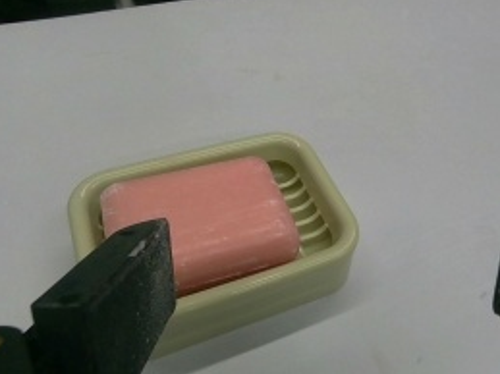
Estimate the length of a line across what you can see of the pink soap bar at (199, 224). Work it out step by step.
True size ≈ 5.2 cm
Edge pixels: (188, 170), (212, 285)
Size in pixels = √((212 − 188)² + (285 − 170)²) = 117 px
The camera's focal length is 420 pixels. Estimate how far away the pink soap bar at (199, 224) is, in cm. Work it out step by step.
Depth = focal length × true size / size in pixels = 420 × 5.2 / 117 = 18.7 cm
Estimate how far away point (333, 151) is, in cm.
26.9
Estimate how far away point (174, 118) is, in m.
0.271
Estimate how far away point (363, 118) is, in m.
0.292
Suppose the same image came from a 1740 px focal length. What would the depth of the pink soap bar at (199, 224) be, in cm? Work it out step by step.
Depth = focal length × true size / size in pixels = 1740 × 5.2 / 117 = 77.3 cm
